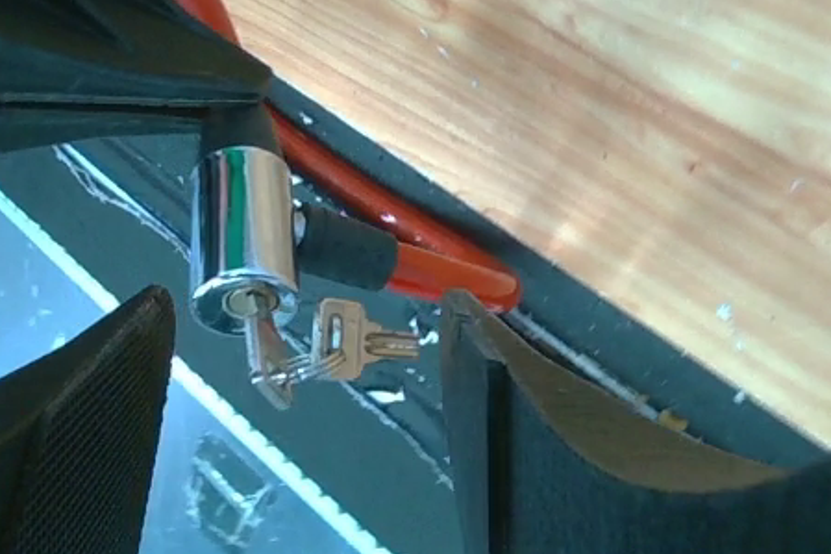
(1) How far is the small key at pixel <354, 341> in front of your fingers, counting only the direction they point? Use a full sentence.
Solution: Looking down the gripper's axis, the fingertips are behind the small key at pixel <354, 341> by 1.0 centimetres.
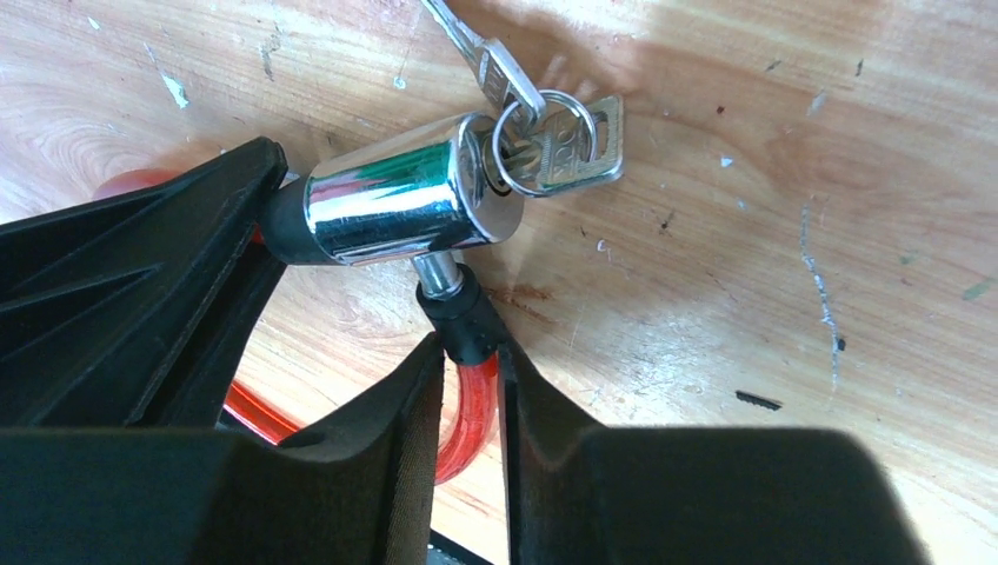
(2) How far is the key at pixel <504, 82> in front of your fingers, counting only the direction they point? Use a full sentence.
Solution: Looking down the gripper's axis, the fingertips are behind the key at pixel <504, 82> by 0.7 centimetres.
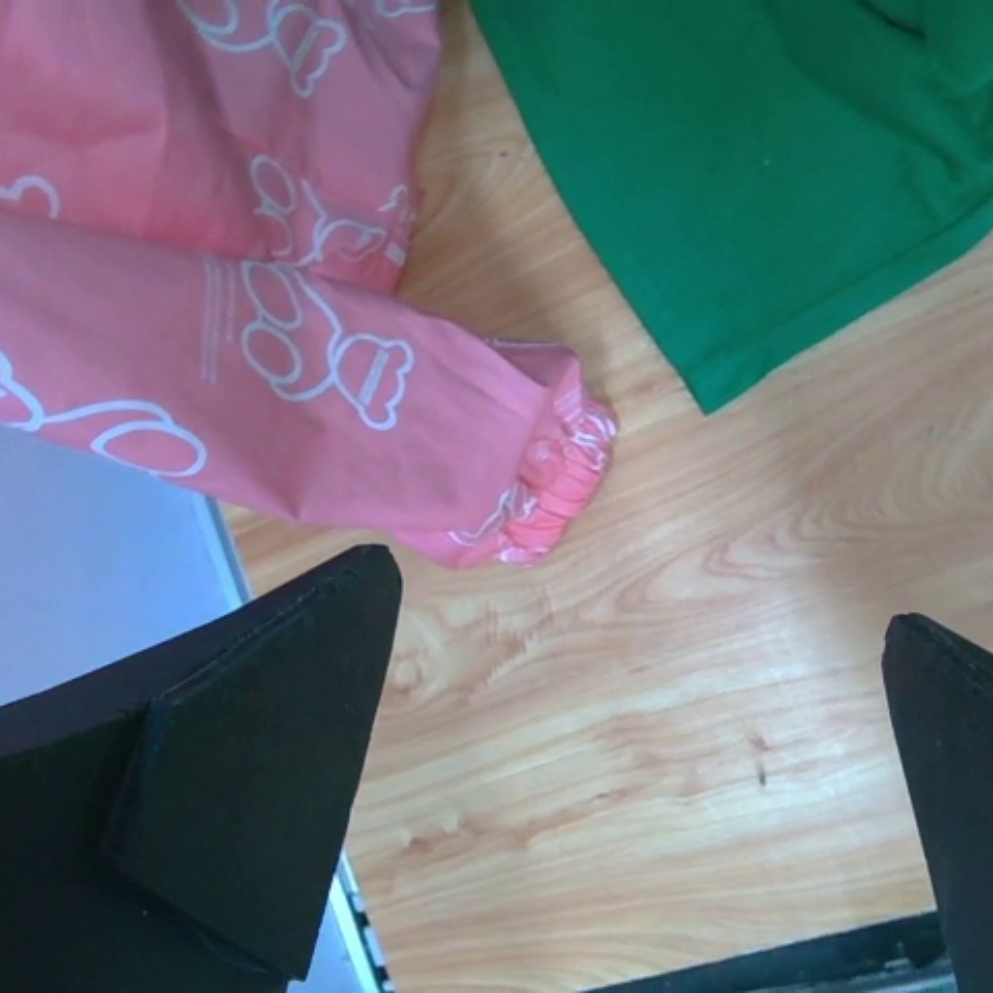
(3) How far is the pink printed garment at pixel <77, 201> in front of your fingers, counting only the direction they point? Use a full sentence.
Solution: Looking down the gripper's axis, the fingertips are behind the pink printed garment at pixel <77, 201> by 10.6 centimetres.
